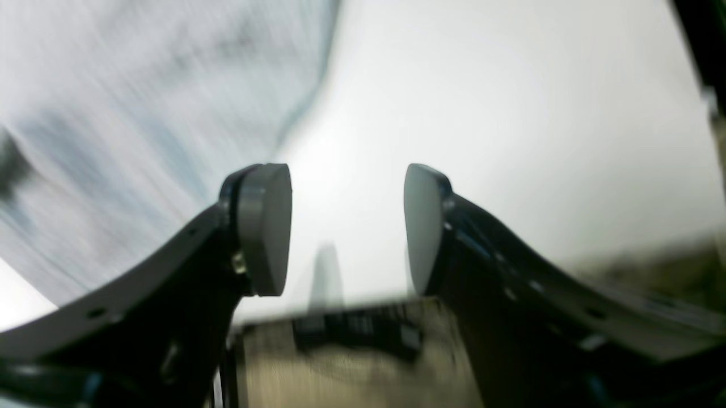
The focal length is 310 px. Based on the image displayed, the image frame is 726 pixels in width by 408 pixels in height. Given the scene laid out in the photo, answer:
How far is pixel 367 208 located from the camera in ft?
0.645

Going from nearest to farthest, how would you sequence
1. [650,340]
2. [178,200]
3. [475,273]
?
[650,340], [475,273], [178,200]

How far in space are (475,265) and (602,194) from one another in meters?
0.188

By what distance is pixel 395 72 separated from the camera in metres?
0.205

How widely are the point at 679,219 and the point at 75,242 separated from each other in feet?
1.262

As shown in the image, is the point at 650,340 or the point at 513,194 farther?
the point at 513,194

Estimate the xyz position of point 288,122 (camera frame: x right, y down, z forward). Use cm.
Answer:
(-4.8, -5.2, 19.8)

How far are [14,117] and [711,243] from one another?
0.455m

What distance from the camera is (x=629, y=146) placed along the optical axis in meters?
0.209

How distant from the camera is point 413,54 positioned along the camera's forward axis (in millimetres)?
207

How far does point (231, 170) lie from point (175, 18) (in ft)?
0.347

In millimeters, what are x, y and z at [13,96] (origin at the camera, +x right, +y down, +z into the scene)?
(-216, -67, 187)

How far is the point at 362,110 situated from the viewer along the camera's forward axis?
20.2 centimetres

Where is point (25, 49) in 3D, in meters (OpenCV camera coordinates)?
(-0.213, -0.098, 0.190)

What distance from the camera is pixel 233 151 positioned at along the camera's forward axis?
0.636 feet

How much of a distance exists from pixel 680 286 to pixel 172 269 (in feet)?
0.930

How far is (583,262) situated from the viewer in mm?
199

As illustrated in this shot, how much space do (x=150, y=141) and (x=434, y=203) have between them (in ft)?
0.614

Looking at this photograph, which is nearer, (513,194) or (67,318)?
(67,318)

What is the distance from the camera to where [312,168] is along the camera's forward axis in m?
0.196

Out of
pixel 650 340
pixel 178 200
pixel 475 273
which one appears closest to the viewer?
pixel 650 340

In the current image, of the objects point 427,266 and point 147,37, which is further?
point 147,37

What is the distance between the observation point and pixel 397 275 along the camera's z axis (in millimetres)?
194
